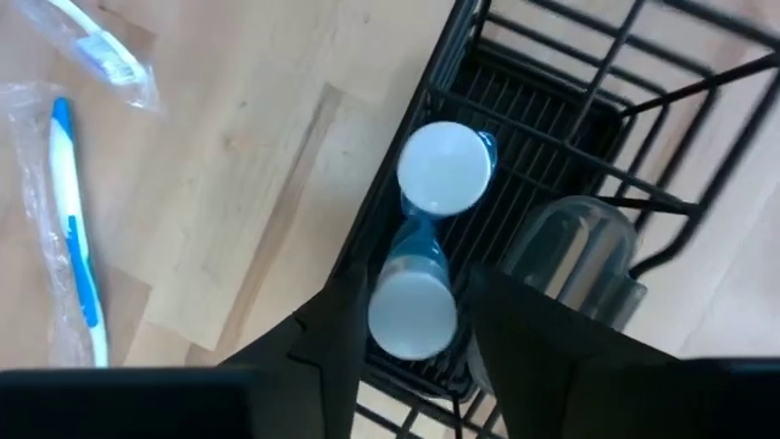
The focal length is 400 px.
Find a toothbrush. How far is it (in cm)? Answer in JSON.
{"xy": [110, 56], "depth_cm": 18.4}
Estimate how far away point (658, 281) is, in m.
0.197
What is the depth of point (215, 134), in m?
0.200
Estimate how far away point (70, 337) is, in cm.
21.6
